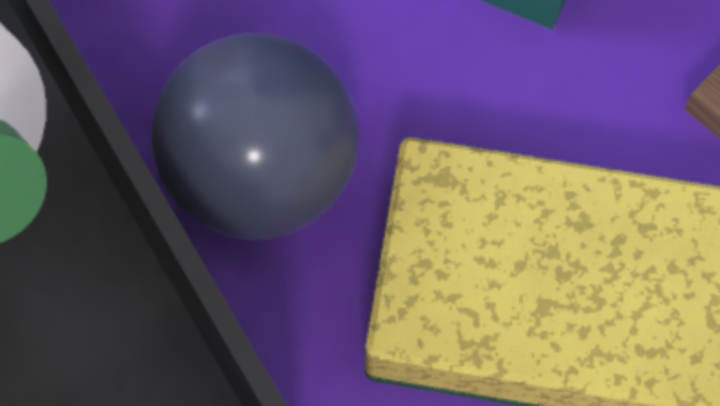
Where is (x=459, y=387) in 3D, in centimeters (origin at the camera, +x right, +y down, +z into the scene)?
(3.1, 5.8, 51.8)

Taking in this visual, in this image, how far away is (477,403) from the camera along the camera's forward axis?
52.9 centimetres

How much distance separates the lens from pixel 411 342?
50.1cm

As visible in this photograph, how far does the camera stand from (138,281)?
1.766 feet

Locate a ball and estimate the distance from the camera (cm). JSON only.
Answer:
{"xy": [255, 136], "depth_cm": 49.0}

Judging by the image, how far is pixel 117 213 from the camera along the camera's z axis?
21.50 inches

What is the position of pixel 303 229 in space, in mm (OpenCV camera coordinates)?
(-19, 9, 548)

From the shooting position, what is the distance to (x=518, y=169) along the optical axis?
0.522 m

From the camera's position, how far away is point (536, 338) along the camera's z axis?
50.3 cm

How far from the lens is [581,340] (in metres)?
0.503

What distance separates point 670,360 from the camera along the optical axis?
501 millimetres
